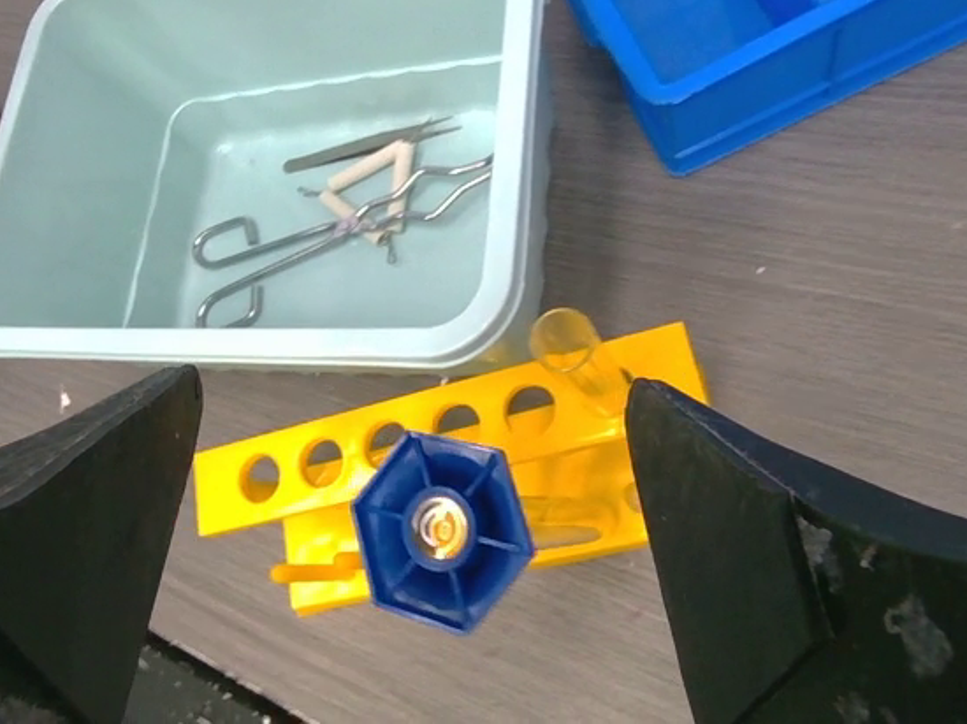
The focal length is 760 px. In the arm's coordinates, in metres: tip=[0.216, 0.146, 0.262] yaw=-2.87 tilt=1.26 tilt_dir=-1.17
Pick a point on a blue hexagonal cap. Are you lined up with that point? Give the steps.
Blue hexagonal cap: pixel (436, 508)
Where the gripper would land if lowered straight down: (598, 500)
Error right in the image ≈ -0.022 m
Error up in the image ≈ -0.016 m
Image right, in the arm's axes = (cos(yaw), sin(yaw)) = (cos(-2.87), sin(-2.87)) = (-0.963, -0.268)
Image up, in the arm's axes = (-sin(yaw), cos(yaw)) = (0.268, -0.963)
Move = error right · image right + error up · image up = -0.022 · (-0.963, -0.268) + (-0.016) · (0.268, -0.963) = (0.017, 0.021) m
Target = tip + move = (0.216, 0.146) + (0.017, 0.021) = (0.233, 0.167) m
Distance to move = √(0.017² + 0.021²) = 0.027 m
Lined up (within 0.02 m)? 0.027 ≥ 0.02, so no
